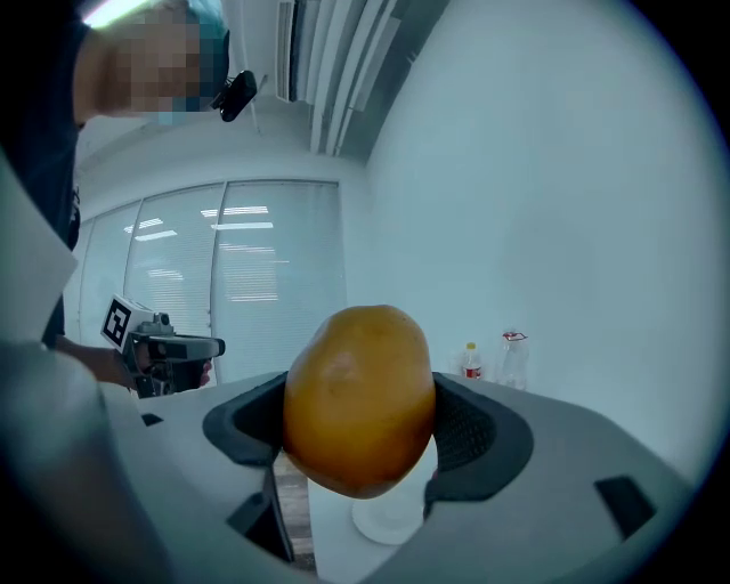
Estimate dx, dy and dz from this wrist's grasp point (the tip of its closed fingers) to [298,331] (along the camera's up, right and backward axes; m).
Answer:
(-0.287, -0.533, -1.217)

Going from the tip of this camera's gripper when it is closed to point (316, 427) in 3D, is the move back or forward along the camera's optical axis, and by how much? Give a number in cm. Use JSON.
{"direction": "back", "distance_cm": 5.3}

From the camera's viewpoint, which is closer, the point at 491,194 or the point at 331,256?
the point at 491,194

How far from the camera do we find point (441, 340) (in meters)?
0.71

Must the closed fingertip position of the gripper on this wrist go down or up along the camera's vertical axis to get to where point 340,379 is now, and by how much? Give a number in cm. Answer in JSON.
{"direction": "up", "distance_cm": 2.3}

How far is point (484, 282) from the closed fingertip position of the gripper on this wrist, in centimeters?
57.9

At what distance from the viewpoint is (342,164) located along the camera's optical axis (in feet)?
5.27

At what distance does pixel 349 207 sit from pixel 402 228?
767 mm

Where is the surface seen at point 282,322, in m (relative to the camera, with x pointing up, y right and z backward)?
(-0.265, -0.666, -1.299)

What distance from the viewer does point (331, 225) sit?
150.0cm

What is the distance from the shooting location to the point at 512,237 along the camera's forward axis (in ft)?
1.32

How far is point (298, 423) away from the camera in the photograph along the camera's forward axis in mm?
55

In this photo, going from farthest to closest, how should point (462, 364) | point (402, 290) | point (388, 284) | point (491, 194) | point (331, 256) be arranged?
point (331, 256) > point (388, 284) > point (402, 290) > point (462, 364) > point (491, 194)

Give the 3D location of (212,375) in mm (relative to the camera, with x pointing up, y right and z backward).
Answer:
(-703, -1235, -1039)

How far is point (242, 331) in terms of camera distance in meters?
1.20

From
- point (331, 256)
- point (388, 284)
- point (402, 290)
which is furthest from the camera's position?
point (331, 256)

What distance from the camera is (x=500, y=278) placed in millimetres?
452

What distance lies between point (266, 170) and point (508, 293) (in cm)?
209.6

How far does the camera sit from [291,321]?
1.32 meters

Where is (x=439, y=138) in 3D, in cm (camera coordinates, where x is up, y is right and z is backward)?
(71.1, 35.2, -62.1)

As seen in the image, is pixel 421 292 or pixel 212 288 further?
pixel 212 288

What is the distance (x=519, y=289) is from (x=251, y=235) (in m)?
1.75

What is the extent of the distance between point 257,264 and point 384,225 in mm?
1090

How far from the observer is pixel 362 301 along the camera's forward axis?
1480 mm

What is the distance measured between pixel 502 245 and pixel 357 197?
1480 millimetres

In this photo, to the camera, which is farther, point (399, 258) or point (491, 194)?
point (399, 258)

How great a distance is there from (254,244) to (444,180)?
1450 millimetres
